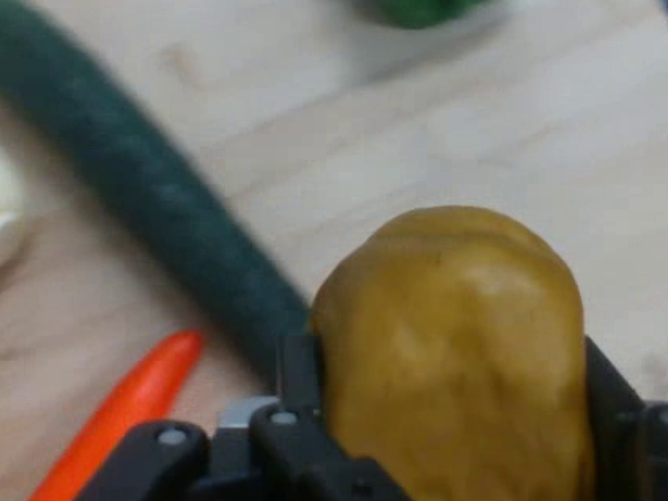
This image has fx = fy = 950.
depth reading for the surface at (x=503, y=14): 38.9 cm.
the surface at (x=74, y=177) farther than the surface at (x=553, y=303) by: 23.2 cm.
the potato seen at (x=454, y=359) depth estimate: 15.0 cm.
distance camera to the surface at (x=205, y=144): 38.5 cm.
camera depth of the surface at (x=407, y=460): 14.9 cm.
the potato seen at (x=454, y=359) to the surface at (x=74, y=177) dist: 27.0 cm.
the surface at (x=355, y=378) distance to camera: 15.3 cm.
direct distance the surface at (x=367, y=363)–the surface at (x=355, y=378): 0.3 cm.
